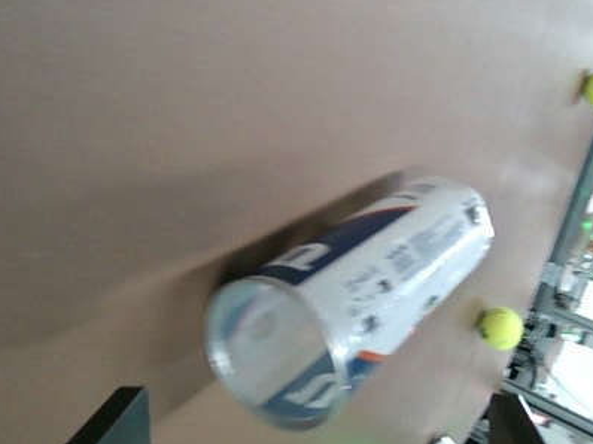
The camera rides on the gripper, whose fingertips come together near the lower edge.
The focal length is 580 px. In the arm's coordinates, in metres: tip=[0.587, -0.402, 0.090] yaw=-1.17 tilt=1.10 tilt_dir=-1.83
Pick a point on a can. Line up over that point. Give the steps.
Can: at (352, 297)
Where the gripper would land: (99, 294)
Offset right in the image ≈ 0.081 m
Offset up in the image ≈ -0.043 m
Image right, in the arm's axes = (cos(yaw), sin(yaw)) = (cos(-1.17), sin(-1.17)) = (0.390, -0.921)
Image up, in the arm's axes = (-sin(yaw), cos(yaw)) = (0.921, 0.390)
Move = offset right * image right + offset up * image up = 0.081 * (0.390, -0.921) + (-0.043) * (0.921, 0.390) = (-0.008, -0.091) m
Target = tip + move = (0.587, -0.402) + (-0.008, -0.091) = (0.579, -0.493) m
Distance to move = sqrt((-0.008)^2 + (-0.091)^2) = 0.091 m
Lined up to begin with (within 0.02 m)? 0.091 >= 0.02, so no
